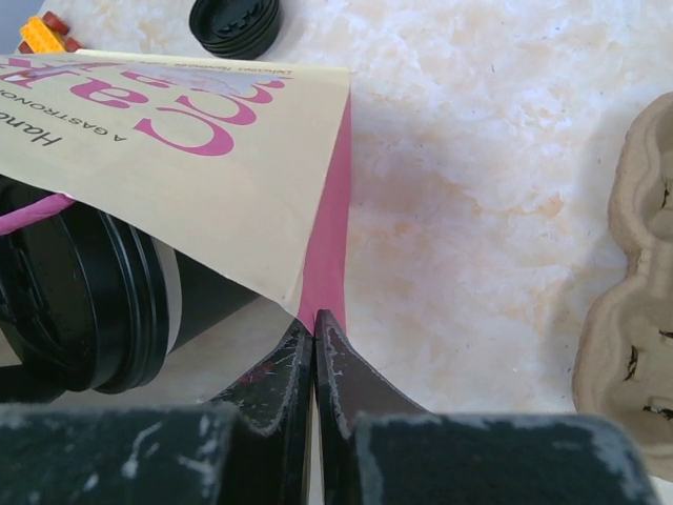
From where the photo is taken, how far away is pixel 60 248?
127 mm

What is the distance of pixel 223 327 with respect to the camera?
41.1 cm

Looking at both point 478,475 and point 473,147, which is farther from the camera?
point 473,147

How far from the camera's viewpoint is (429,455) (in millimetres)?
31

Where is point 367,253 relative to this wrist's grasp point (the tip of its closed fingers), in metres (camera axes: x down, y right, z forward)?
(-0.021, 0.032, 0.231)

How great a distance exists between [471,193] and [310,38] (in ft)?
0.734

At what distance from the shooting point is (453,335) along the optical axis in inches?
13.59

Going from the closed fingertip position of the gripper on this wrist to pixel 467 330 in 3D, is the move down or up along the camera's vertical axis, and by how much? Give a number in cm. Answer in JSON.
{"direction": "down", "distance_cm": 3.7}

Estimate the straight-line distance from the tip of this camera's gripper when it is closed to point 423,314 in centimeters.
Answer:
22.1

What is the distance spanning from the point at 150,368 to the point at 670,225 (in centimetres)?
30.8

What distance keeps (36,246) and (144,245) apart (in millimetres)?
39

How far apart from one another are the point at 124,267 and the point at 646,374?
295 millimetres

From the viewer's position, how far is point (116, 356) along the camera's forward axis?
13.1 cm

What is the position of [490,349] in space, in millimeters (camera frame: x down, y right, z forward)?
(71, 113, 335)

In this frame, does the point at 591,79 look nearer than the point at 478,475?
No

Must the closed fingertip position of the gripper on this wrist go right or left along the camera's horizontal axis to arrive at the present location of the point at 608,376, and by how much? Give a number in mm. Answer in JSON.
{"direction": "right", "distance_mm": 155}

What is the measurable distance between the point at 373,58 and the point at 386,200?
136 mm

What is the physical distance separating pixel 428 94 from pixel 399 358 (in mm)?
223

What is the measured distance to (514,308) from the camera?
335mm

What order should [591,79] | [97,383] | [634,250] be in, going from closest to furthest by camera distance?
1. [97,383]
2. [634,250]
3. [591,79]

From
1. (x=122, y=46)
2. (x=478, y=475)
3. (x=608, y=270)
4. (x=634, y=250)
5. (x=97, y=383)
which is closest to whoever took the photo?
(x=478, y=475)

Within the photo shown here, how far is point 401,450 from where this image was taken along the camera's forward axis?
1.24 inches

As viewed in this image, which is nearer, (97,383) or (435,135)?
(97,383)

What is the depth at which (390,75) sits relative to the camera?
406 millimetres

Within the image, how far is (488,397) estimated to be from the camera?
329mm

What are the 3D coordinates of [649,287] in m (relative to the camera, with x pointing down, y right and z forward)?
(0.019, 0.171, 0.249)

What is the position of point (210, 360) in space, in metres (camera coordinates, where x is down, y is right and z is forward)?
(0.098, -0.114, 0.409)
